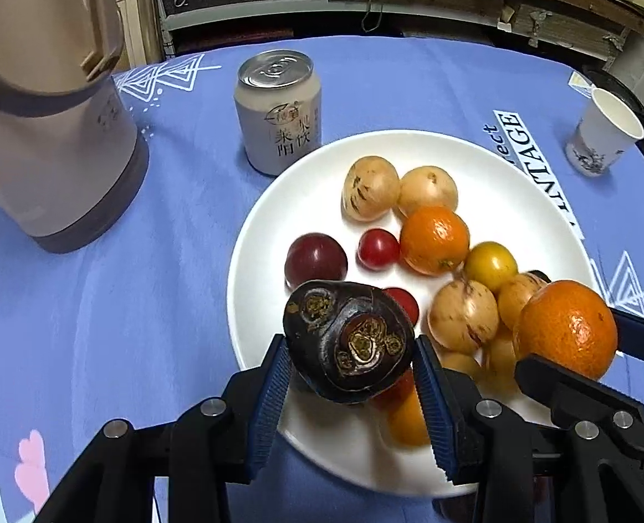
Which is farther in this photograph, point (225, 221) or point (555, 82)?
point (555, 82)

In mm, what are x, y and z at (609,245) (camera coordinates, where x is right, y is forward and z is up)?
(283, 249, 15)

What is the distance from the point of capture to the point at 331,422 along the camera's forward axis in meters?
0.182

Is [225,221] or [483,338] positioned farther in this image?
[225,221]

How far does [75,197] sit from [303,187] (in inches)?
7.46

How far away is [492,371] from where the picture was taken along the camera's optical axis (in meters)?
0.183

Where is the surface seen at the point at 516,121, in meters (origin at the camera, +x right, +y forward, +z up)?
(0.218, 0.318, 0.160)

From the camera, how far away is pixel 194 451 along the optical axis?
0.063 metres

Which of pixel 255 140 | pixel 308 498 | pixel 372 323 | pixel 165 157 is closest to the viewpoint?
pixel 372 323

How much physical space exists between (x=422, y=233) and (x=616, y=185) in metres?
0.302

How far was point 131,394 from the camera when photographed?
201 mm

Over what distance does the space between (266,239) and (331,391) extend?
13.8 cm

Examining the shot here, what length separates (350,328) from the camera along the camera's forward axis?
10.9cm

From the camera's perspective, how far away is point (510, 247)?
0.790 feet

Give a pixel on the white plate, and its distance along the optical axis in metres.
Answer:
(534, 190), 0.235 metres

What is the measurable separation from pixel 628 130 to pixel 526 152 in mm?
129

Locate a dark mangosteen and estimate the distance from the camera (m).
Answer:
[348, 340], 0.108 m

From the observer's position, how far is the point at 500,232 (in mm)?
246

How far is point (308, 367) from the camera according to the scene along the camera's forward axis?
109 millimetres
